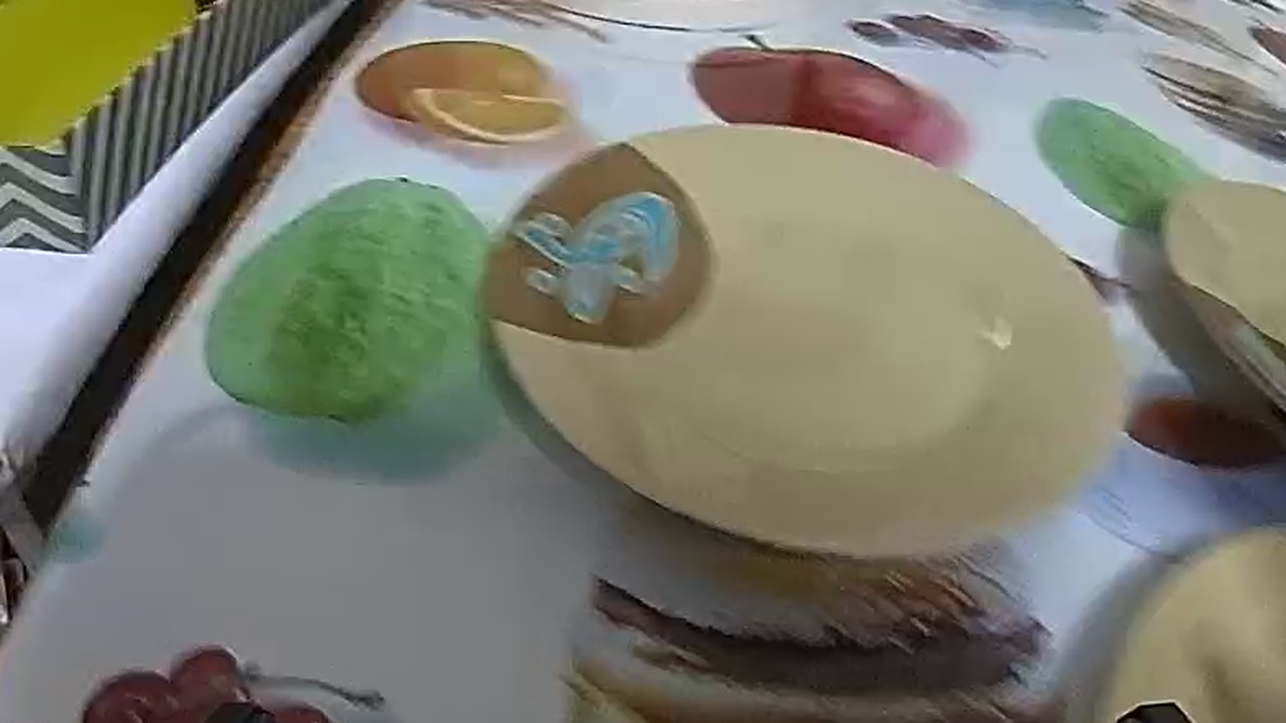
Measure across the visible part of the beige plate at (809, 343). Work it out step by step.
Physical size ≈ 14.9 cm
Edge pixels: (493, 254), (1120, 425)
Size in pixels = √((1120 - 493)² + (425 - 254)²) = 650 px
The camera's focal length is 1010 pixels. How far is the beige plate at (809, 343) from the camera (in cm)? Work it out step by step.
Distance = focal length · physical size / size in pixels = 1010 · 14.9 / 650 = 23.2 cm
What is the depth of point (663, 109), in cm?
32.1
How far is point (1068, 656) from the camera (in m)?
0.19
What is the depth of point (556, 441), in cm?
21.6
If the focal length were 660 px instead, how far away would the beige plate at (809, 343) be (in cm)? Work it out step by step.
Distance = focal length · physical size / size in pixels = 660 · 14.9 / 650 = 15.1 cm
